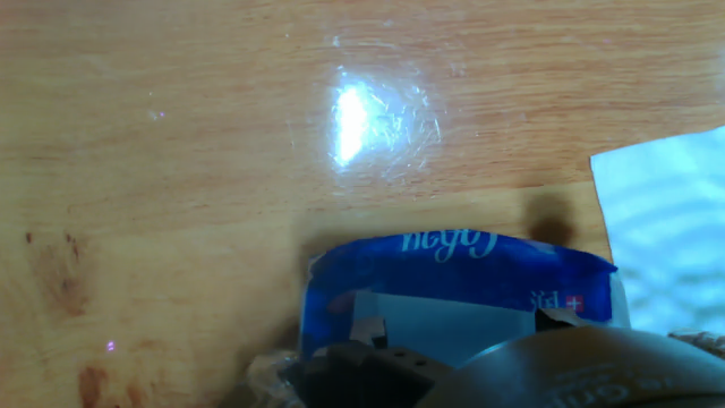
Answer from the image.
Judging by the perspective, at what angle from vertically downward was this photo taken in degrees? 2°.
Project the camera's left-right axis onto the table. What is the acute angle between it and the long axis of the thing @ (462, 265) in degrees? 4°.
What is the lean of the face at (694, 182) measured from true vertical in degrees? 89°.
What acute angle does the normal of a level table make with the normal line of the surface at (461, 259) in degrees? 13°.
